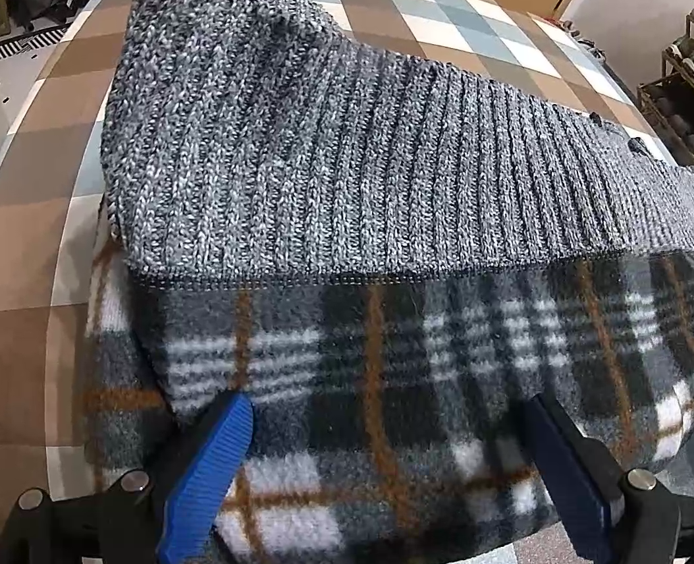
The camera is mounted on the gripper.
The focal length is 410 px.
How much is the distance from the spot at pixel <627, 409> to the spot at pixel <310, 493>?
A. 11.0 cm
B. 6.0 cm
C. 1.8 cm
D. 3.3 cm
A.
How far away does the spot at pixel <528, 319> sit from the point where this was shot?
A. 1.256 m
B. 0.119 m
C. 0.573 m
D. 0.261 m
B.
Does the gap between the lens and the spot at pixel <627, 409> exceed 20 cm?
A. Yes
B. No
B.
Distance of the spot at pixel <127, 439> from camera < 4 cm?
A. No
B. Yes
A.
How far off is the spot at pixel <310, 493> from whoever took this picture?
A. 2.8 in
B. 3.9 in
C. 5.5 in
B.
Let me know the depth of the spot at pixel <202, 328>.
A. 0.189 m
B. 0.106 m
B.
